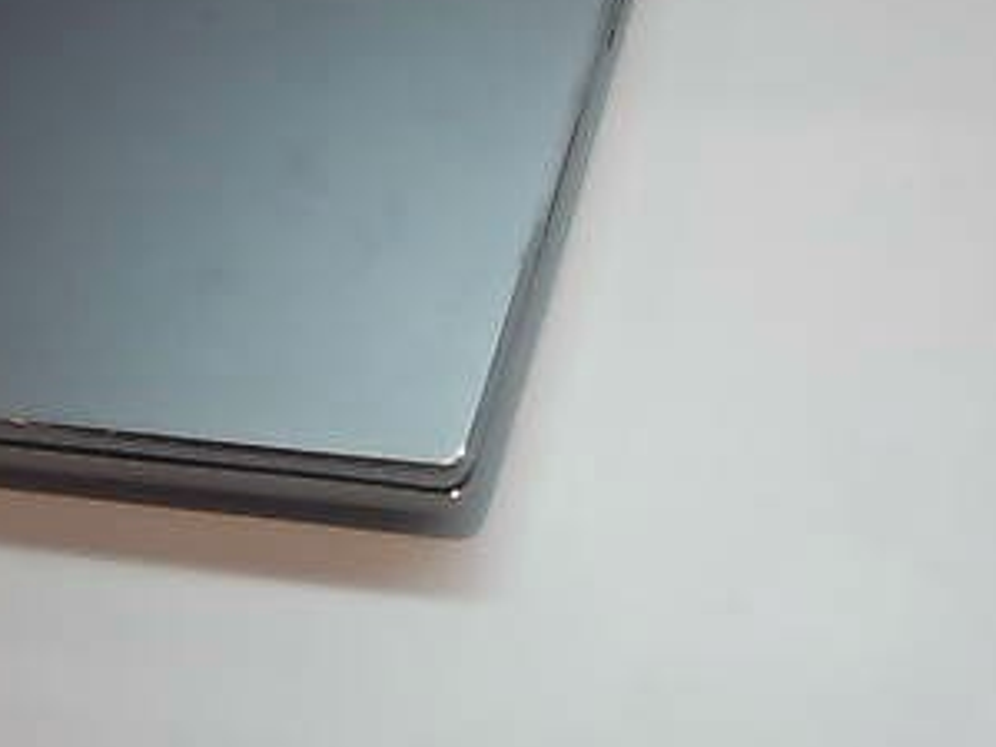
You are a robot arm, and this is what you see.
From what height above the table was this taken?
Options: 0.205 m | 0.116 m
0.205 m
